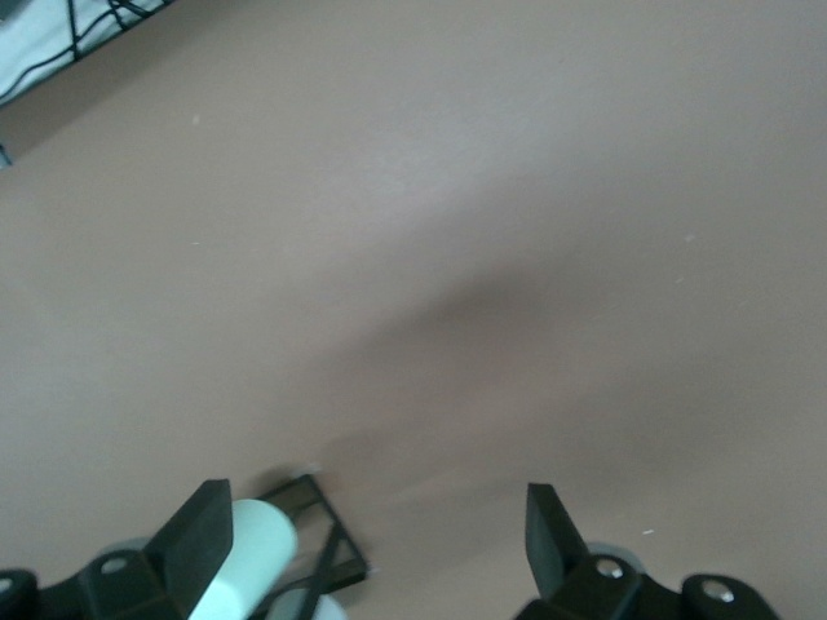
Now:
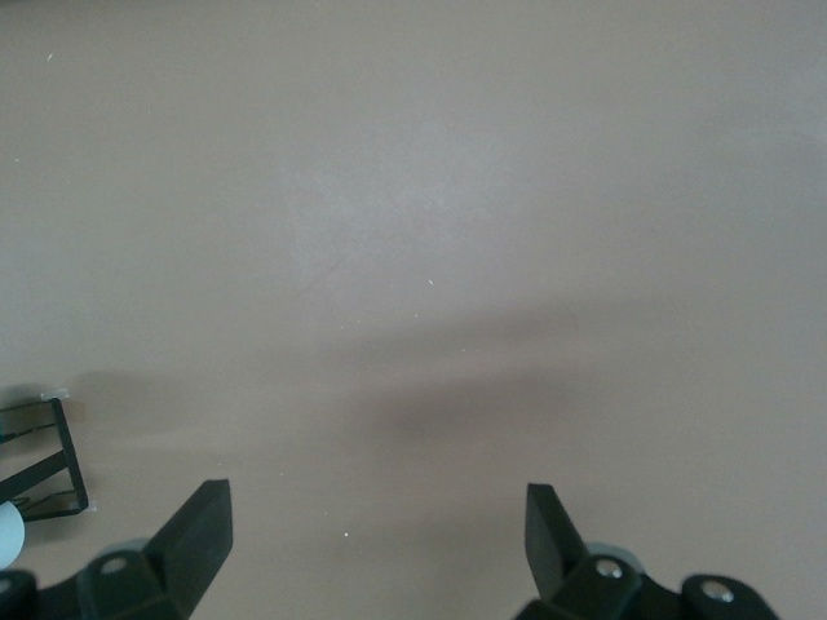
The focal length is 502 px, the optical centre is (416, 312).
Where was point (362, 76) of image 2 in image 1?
[555, 20]
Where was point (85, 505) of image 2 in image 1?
[367, 568]
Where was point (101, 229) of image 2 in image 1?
[304, 289]
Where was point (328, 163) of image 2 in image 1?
[539, 137]
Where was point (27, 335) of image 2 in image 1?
[261, 419]
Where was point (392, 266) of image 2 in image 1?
[641, 234]
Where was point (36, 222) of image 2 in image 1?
[236, 302]
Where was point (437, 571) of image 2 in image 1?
[759, 547]
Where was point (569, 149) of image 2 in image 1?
out of view
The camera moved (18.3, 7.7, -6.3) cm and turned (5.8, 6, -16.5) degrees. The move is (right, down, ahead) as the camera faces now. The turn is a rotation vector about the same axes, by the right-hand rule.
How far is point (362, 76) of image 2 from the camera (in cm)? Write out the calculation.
Match in image 1: (555, 20)
Lens distortion: small
Without the rotation = (555, 20) rotated by (-5.8, -6, 16.5) degrees = (559, 131)
Shift in x = 559 - 362 = 197 px
Pixels from centre = 559 - 416 = 143 px
Depth = (focal length * move right - pixels from centre * move ahead) / shift = (502 * 18.3 - 143 * (-6.3)) / 197 = (9186.6 - (-900.9)) / 197 = 10087.5 / 197 = 51.2 cm
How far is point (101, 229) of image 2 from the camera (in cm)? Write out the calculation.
Match in image 1: (304, 289)
Lens distortion: small
Without the rotation = (304, 289) rotated by (-5.8, -6, 16.5) degrees = (253, 300)
Shift in x = 253 - 101 = 152 px
Pixels from centre = 253 - 416 = -163 px
Depth = (focal length * move right - pixels from centre * move ahead) / shift = (502 * 18.3 - (-163) * (-6.3)) / 152 = (9186.6 - 1026.9) / 152 = 8159.7 / 152 = 53.7 cm
